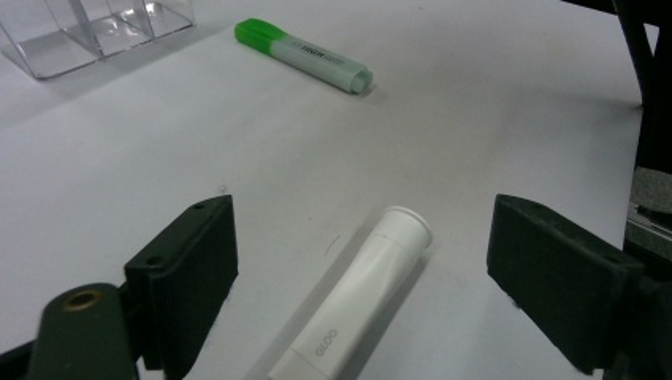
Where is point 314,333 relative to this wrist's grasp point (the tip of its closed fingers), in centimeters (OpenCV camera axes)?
(-1.7, 4.4, 1.0)

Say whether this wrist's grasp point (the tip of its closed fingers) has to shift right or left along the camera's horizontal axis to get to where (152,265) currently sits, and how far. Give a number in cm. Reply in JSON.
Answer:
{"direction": "left", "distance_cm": 4.4}

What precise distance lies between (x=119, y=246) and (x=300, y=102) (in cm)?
14.3

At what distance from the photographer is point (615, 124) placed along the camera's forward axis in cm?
26.7

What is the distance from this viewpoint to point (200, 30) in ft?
0.956

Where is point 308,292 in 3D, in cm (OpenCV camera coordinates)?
(-1.2, 4.6, 15.4)

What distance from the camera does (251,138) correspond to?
0.701 feet

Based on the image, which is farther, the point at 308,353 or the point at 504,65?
the point at 504,65

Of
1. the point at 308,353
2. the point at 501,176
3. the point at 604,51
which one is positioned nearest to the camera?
the point at 308,353

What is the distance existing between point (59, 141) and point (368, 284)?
7.56 inches

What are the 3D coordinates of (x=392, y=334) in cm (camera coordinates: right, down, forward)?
(2.4, 6.1, 14.6)

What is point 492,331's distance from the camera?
151 millimetres

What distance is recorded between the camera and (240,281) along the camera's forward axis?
0.505 feet

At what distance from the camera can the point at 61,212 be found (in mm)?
166

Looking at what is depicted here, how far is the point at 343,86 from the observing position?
0.250 m

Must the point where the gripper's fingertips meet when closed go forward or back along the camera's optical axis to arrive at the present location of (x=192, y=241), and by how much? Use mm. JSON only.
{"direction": "back", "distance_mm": 41}

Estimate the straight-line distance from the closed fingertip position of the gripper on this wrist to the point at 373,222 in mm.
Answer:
70

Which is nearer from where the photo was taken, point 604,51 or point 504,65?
point 504,65

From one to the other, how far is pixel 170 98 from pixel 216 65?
4.9cm

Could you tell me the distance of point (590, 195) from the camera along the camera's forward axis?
0.213m

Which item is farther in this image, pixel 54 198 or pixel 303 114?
pixel 303 114

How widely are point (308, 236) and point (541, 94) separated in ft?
0.783

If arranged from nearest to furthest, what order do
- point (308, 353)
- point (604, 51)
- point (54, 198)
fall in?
point (308, 353) → point (54, 198) → point (604, 51)

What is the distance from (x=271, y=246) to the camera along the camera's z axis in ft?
0.547

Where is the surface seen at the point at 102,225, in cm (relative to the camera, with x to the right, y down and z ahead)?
(-11.2, 1.7, 16.4)

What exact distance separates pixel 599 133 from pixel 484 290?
0.598ft

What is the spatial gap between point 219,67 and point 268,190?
5.04 inches
